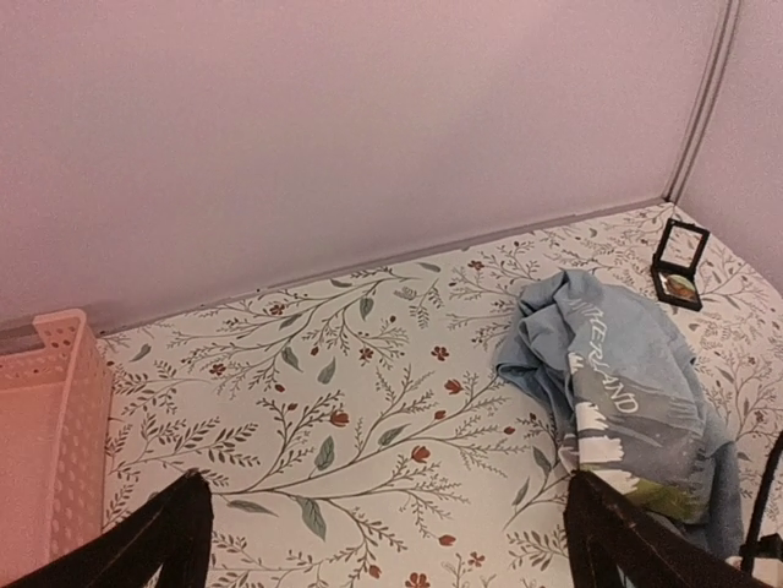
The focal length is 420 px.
Determine the left-right offset of the clothing seen at <593, 349> from the fingertips. Around 16.4 centimeters right.
Hey, is the basket seen at <55, 386> within 80 centimeters of your fingertips right now? (Y/N) Y
How far past the fingertips, in the pointing direction, is the clothing seen at <593, 349>? It's 19.1 centimeters.
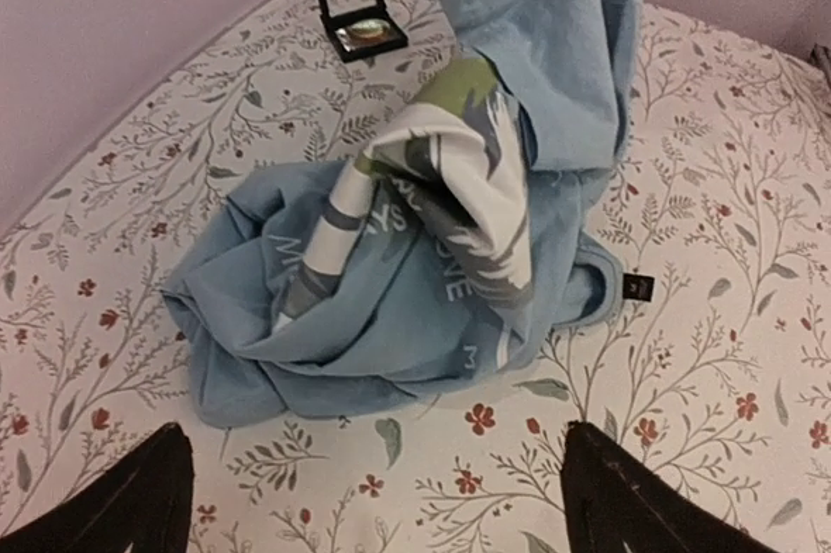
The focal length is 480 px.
Determine the left-right offset of the small black hinged case seen at <366, 33> from the fingertips. Around 1.1 centimeters left.
Hey, is the clothing seen at <378, 280> within 7 centimeters of your fingertips right now? (Y/N) N
How far past the fingertips, in the pointing direction, is the small black hinged case seen at <366, 33>? It's 43.7 centimeters.
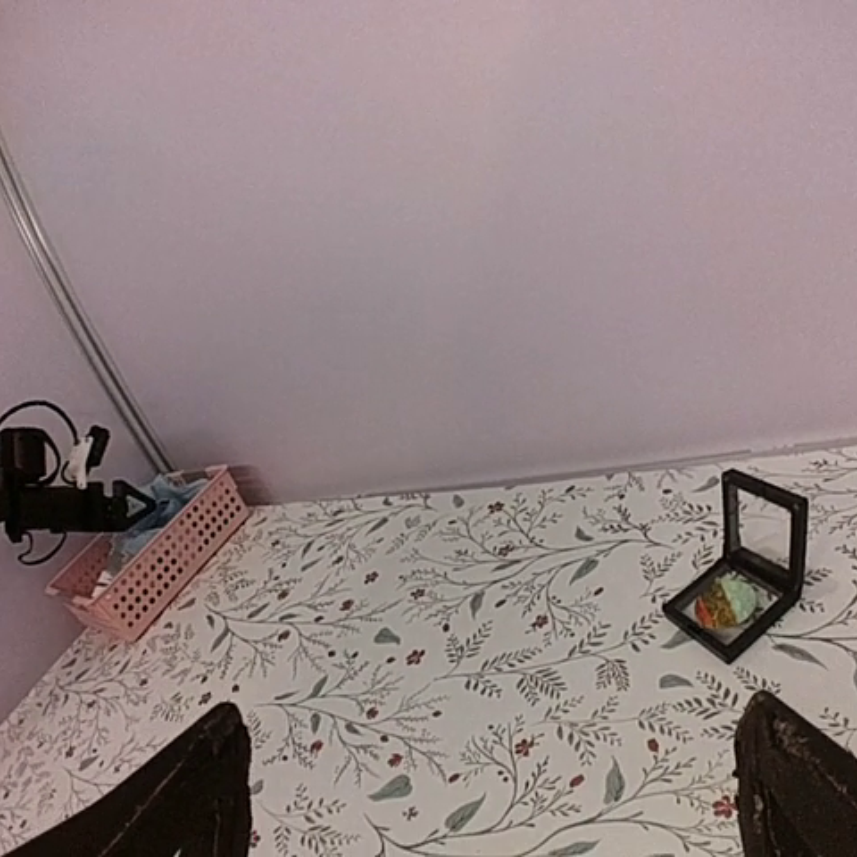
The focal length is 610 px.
Determine the left-right offset of the small black hinged case seen at <765, 584> from the fingertips. Around 19.2 centimeters right.
How far past the fingertips, in the pointing direction, is the small black hinged case seen at <765, 584>? It's 23.4 centimeters.
